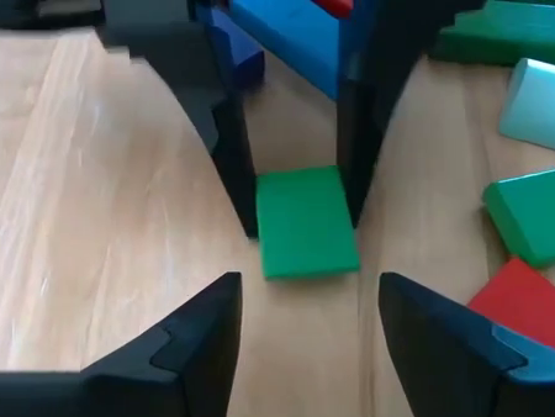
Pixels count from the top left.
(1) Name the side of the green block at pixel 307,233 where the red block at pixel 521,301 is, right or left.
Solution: right
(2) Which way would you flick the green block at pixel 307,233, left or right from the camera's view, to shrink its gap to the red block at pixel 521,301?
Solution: right
